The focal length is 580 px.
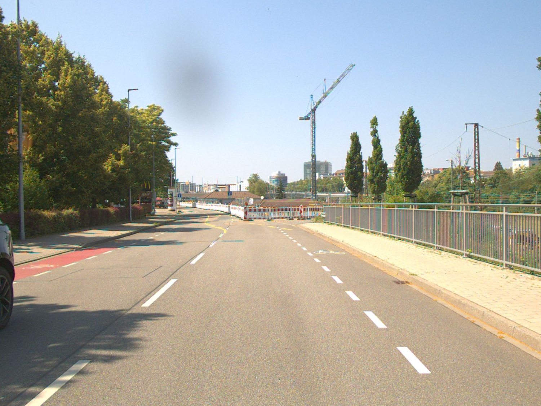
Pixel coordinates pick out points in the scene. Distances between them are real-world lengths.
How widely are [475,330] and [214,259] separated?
975cm

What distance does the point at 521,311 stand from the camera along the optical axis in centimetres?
754

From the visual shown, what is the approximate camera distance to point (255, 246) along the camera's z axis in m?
20.9

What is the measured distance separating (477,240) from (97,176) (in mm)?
26289

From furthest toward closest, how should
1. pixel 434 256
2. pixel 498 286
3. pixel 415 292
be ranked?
1. pixel 434 256
2. pixel 415 292
3. pixel 498 286

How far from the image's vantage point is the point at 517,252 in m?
11.7

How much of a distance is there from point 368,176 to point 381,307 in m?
26.1

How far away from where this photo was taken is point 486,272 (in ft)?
37.8

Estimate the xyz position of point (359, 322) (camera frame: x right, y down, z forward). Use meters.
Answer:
(1.17, 1.49, 7.55)

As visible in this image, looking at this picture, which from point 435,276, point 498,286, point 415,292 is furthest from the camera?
point 435,276

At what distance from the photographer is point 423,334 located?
6885 mm

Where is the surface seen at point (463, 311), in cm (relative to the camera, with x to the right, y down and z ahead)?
(281, 151, 835)

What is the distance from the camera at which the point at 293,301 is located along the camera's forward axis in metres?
9.21

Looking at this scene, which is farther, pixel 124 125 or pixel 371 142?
pixel 124 125

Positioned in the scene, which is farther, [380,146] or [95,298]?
[380,146]

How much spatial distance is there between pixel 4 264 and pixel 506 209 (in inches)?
373

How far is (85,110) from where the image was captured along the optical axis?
3276cm

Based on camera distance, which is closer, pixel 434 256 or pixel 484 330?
pixel 484 330

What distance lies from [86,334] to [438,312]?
475 centimetres

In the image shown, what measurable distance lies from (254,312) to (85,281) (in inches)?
205

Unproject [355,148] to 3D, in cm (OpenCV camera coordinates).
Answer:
(608, -372, 4121)

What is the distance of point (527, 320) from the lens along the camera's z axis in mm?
7020

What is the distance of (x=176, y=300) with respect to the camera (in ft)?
30.3
